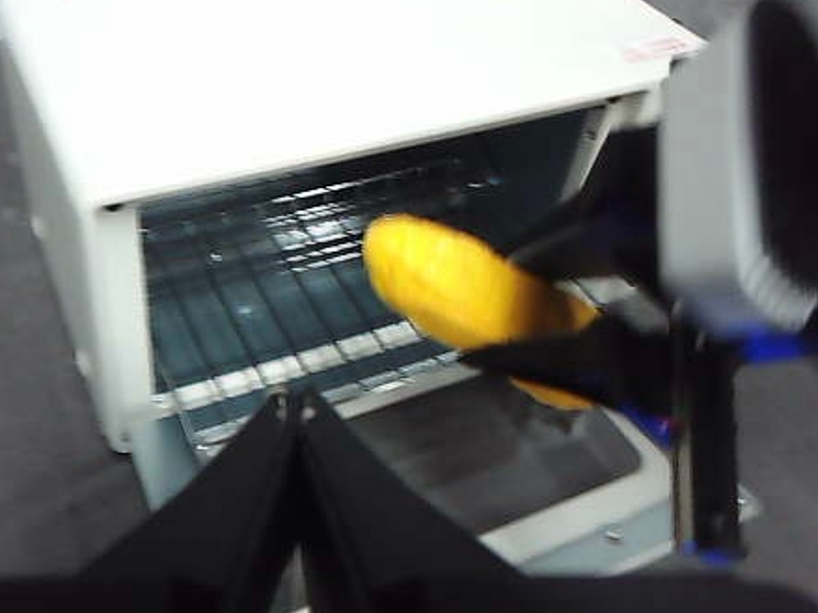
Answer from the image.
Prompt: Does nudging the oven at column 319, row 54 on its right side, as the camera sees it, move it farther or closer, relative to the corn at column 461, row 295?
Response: farther

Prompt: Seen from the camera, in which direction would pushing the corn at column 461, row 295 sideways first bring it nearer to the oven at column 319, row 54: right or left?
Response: left

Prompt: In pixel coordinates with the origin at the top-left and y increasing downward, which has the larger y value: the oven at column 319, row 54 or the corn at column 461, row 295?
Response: the corn

